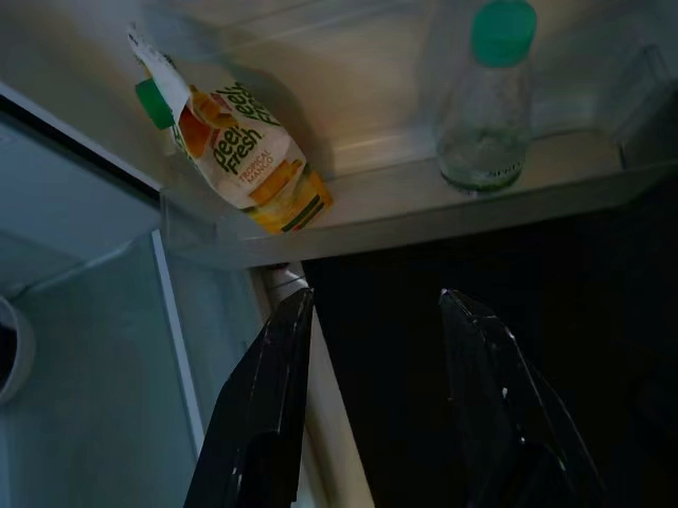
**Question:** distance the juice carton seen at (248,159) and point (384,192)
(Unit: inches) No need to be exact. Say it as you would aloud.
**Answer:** Five inches.

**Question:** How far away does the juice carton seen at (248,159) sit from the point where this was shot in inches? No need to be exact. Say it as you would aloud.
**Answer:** Ten inches.

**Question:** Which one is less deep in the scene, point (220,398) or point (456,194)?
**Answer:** Point (220,398).

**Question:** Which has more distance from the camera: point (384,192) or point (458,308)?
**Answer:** Point (384,192).

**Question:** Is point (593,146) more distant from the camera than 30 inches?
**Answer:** Nope.

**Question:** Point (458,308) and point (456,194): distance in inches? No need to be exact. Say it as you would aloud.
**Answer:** Ten inches.

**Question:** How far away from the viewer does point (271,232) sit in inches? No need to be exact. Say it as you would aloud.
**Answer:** Twelve inches.

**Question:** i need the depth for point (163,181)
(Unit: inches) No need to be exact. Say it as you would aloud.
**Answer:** Twelve inches.

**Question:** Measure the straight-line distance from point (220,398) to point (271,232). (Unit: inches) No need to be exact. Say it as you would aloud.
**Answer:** Ten inches.

